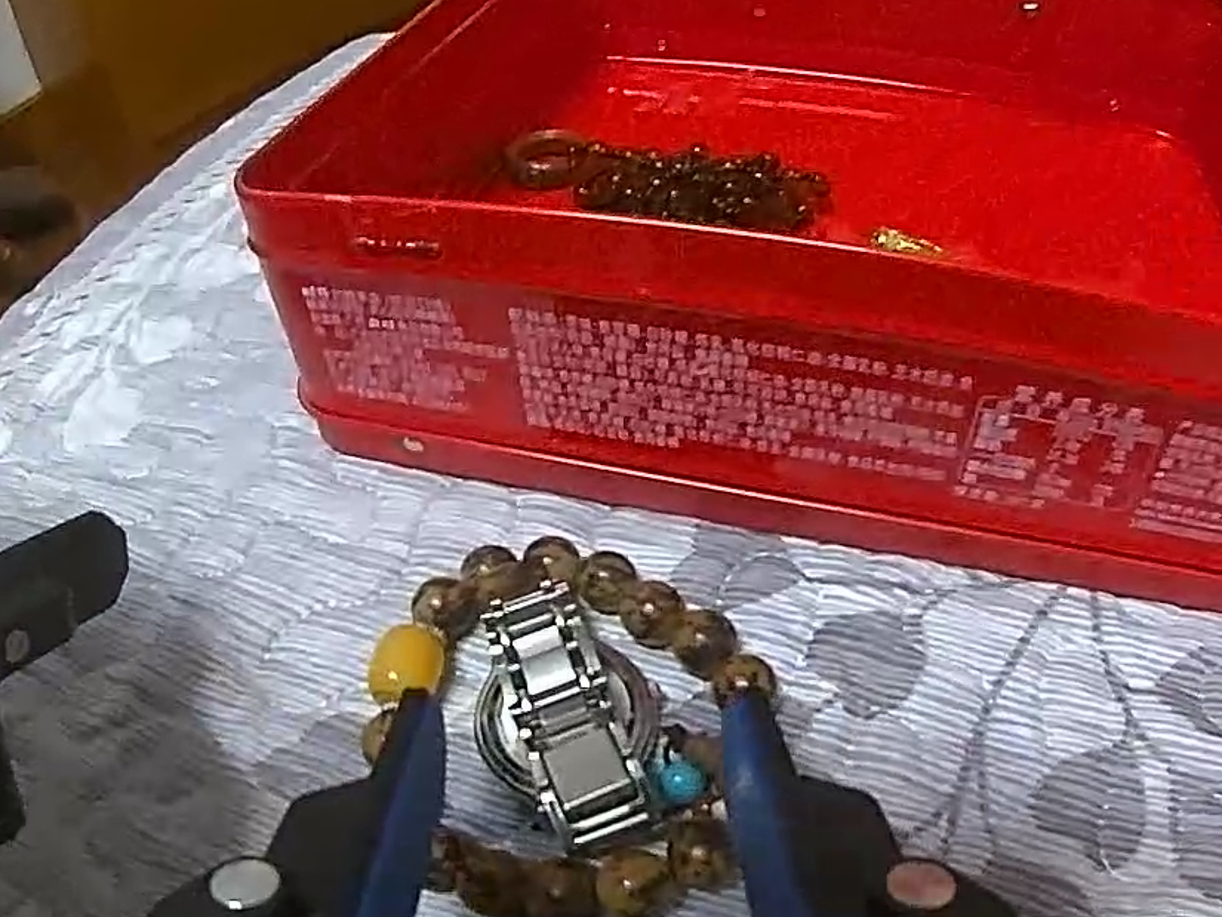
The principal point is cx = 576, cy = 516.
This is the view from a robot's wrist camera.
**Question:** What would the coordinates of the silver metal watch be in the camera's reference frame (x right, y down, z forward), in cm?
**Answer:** (-0.3, 3.5, 14.0)

